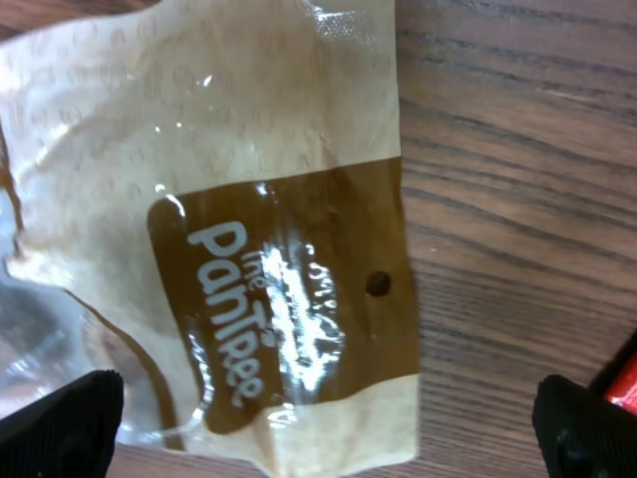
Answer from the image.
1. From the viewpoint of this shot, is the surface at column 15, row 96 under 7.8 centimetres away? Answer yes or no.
no
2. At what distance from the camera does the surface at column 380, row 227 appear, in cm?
approx. 11.6 centimetres
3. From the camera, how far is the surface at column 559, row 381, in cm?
approx. 8.5 centimetres
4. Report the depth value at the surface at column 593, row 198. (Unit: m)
approx. 0.113 metres
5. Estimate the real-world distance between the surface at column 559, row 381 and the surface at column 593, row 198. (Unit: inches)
approx. 2.2 inches
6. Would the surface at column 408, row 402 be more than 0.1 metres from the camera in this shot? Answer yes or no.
yes
